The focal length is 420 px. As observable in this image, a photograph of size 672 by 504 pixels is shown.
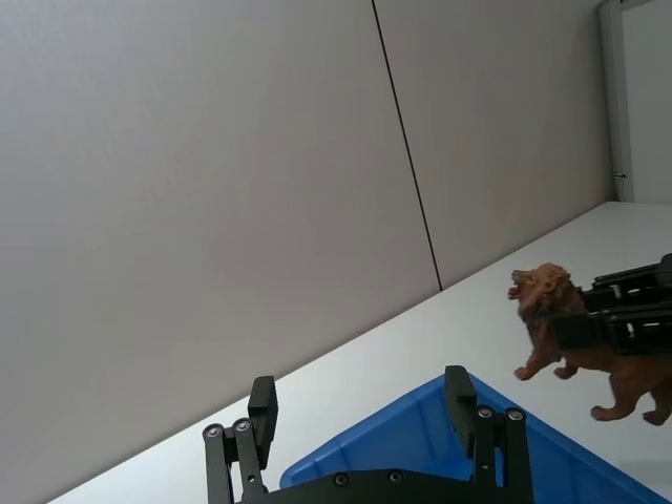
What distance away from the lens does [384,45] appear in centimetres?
55.2

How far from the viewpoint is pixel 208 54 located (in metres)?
0.462

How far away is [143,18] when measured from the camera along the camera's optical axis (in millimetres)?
430

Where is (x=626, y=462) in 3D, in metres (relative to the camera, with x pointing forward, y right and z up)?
(0.317, 0.223, -0.168)

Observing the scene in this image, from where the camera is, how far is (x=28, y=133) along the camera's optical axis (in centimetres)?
40.3

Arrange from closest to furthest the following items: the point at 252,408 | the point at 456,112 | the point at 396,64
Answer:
the point at 252,408
the point at 396,64
the point at 456,112

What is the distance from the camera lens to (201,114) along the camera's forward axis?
0.469 metres

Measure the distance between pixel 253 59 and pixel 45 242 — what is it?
0.987 feet

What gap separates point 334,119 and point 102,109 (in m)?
0.267

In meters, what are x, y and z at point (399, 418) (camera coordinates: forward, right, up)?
(0.336, 0.050, -0.141)

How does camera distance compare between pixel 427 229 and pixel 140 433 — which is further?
pixel 427 229

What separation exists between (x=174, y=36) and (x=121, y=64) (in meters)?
0.065

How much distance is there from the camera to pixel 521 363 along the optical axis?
452 mm

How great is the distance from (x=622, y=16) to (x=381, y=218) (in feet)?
1.703

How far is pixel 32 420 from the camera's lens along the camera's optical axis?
432mm

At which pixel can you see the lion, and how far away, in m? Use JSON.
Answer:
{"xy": [543, 295], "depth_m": 0.226}

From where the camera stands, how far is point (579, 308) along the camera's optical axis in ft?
0.735

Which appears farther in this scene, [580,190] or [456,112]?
[580,190]
